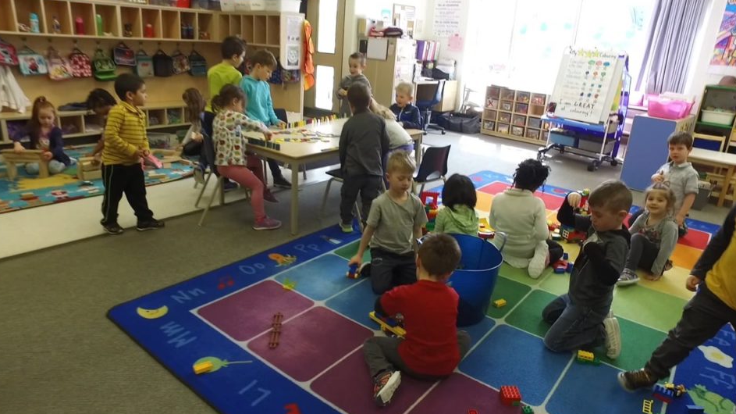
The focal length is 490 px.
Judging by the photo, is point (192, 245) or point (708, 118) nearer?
point (192, 245)

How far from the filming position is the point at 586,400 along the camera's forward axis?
89.3 inches

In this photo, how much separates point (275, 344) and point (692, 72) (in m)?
7.14

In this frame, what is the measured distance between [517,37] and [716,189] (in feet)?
14.2

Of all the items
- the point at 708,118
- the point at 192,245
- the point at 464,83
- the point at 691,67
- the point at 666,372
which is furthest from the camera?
the point at 464,83

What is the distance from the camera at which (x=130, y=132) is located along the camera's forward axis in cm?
359

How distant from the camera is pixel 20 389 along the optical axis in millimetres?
2192

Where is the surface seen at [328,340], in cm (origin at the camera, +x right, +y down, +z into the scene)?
(-20, 70, 259)

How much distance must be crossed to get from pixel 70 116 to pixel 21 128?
592mm

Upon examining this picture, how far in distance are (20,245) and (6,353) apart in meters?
1.36

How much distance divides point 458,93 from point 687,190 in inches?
232

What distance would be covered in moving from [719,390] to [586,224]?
5.54ft

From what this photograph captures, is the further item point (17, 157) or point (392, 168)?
point (17, 157)

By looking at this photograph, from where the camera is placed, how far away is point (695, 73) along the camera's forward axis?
260 inches

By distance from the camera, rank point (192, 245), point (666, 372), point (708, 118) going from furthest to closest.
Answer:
point (708, 118)
point (192, 245)
point (666, 372)

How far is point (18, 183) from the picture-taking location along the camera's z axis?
474 centimetres

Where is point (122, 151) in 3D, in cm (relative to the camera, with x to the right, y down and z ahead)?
(-177, -40, 358)

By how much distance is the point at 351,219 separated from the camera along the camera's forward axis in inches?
163

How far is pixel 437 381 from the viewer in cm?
232

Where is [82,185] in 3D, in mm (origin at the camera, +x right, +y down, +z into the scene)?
(-2742, -206, 4781)

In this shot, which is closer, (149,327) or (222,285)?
(149,327)

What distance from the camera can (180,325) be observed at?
2.65 meters

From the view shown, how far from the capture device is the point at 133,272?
10.5ft
